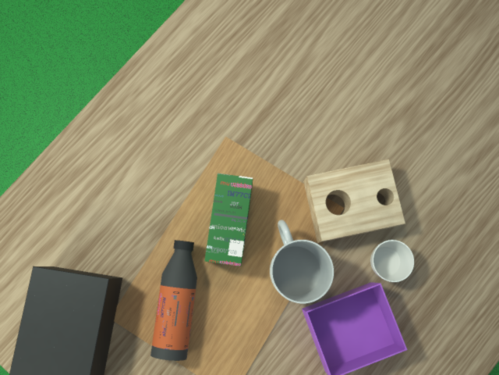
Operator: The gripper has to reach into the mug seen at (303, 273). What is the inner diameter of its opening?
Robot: ~8.2 cm
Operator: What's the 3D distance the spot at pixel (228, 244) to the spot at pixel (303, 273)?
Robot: ~13.8 cm
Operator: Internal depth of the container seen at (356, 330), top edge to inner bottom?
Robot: ~5.7 cm
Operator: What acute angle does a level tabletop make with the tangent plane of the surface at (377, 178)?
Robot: ~0°
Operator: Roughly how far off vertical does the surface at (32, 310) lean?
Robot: ~90°
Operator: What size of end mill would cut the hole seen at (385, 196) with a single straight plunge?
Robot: ~2.6 cm
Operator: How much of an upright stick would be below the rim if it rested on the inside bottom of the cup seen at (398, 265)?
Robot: ~4.2 cm
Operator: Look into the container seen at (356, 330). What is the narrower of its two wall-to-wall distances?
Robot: ~9.5 cm
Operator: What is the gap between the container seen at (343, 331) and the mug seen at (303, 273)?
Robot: ~1.4 cm
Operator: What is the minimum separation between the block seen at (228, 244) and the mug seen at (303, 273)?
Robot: ~4.2 cm
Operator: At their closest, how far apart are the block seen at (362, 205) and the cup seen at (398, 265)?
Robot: ~1.9 cm
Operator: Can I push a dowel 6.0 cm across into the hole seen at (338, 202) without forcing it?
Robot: no
